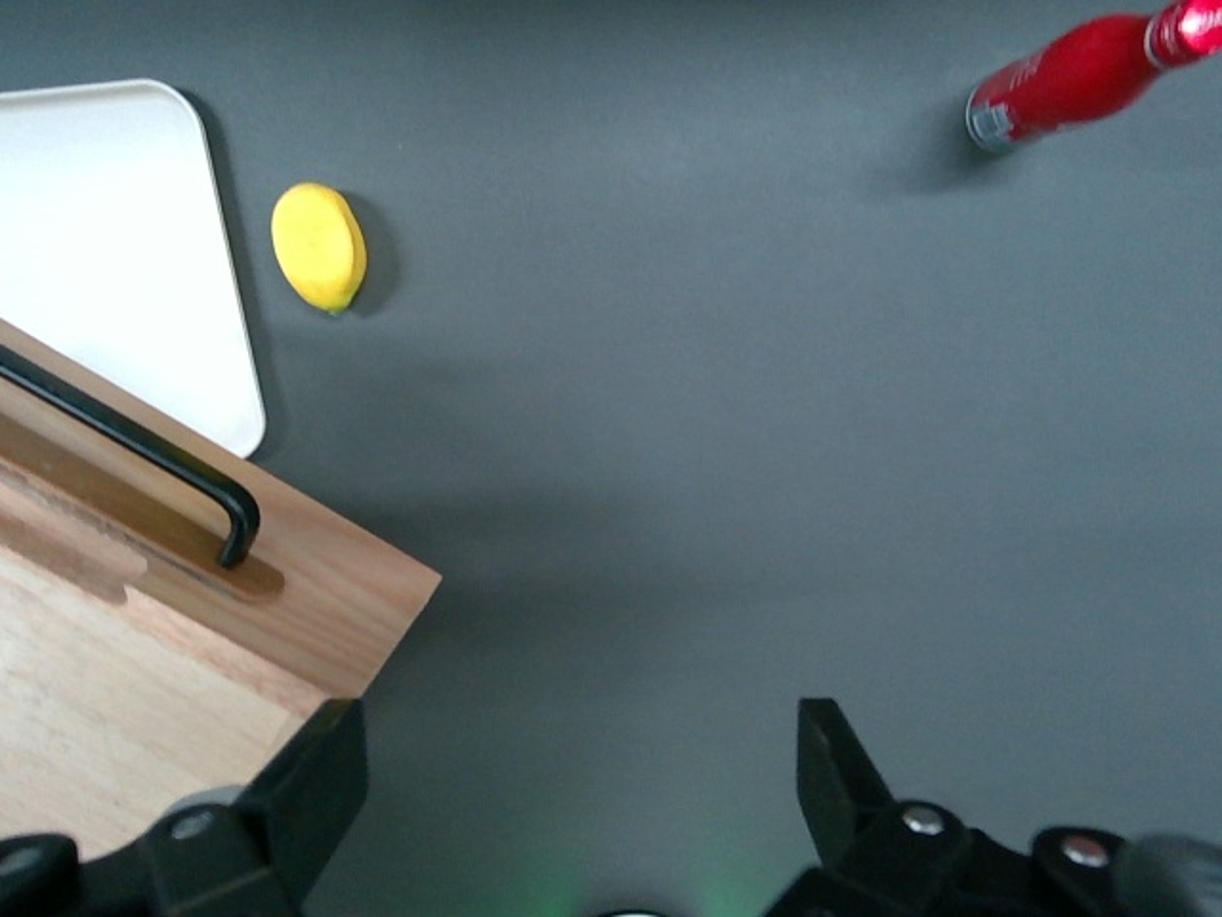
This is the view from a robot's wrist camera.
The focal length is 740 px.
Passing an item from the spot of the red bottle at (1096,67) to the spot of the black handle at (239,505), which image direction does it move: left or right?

Left

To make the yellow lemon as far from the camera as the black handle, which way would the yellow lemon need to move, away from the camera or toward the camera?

Toward the camera

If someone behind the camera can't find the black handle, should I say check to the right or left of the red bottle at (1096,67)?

Left

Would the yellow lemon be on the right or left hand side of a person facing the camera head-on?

Right

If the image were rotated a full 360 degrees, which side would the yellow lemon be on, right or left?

Left

